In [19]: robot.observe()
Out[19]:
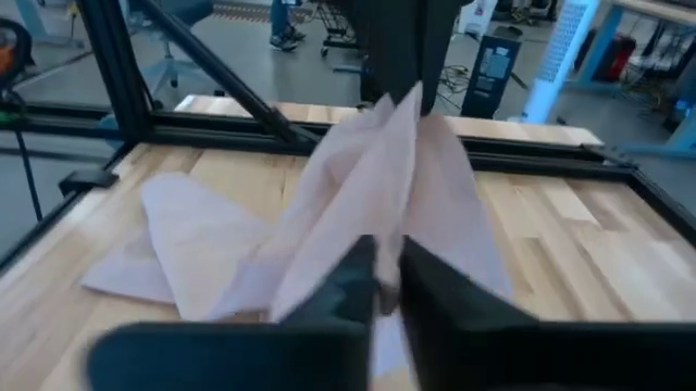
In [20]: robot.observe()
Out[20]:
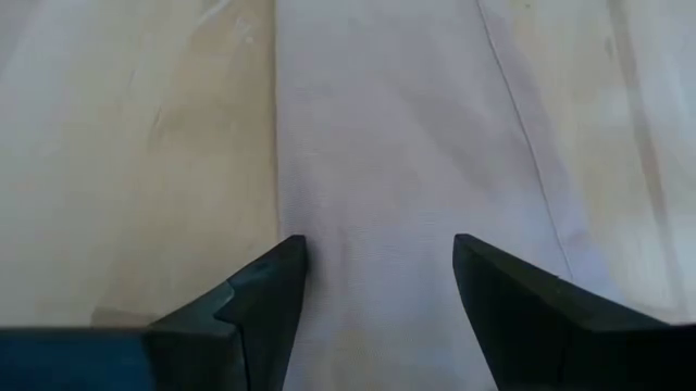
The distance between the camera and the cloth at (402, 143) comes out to 5 inches.
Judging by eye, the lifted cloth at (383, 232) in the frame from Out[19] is 4 inches from the camera.
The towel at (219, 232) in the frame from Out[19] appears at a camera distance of 14 inches.
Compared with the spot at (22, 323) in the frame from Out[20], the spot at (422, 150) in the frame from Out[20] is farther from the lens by 2 inches.
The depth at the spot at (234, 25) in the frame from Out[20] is 5 inches.
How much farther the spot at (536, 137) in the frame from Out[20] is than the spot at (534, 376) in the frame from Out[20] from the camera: 3 inches.
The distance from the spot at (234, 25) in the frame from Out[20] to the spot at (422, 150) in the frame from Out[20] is 3 inches.
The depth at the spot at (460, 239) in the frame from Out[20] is 4 inches.
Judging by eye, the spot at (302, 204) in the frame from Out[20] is 5 inches from the camera.
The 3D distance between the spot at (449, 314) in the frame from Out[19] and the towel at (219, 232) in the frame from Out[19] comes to 13 inches.
